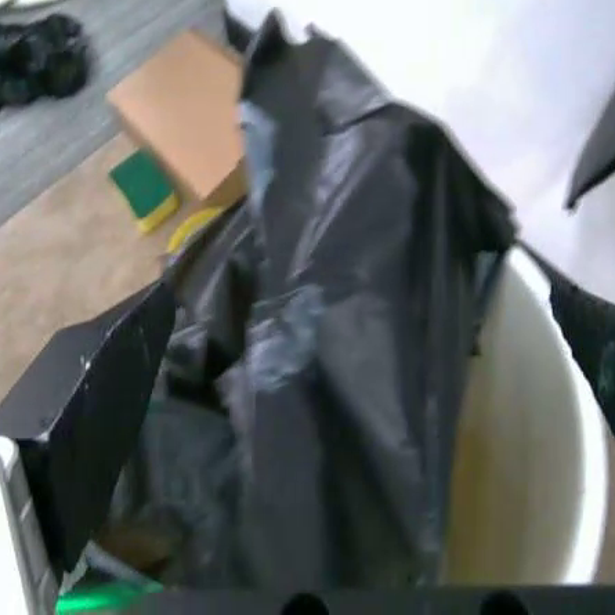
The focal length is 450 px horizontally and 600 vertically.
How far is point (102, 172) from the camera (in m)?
0.77
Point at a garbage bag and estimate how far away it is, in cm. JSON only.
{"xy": [24, 62], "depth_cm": 84.1}
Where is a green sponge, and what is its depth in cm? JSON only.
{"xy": [141, 180], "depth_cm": 71.1}
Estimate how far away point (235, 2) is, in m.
0.83
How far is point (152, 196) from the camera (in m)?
0.69
